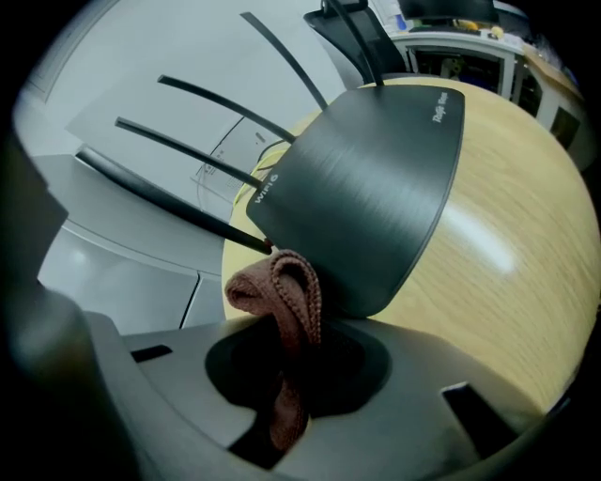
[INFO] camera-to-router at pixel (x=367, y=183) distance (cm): 9
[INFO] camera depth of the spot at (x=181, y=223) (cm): 58
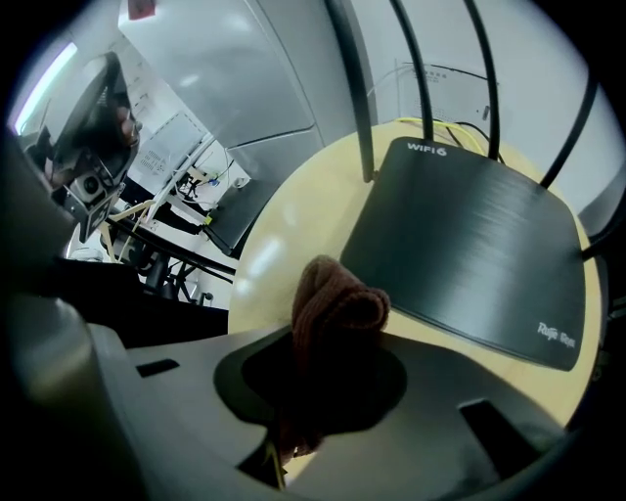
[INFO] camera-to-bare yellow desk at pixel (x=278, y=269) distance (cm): 17
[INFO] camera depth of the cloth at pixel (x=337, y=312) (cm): 8
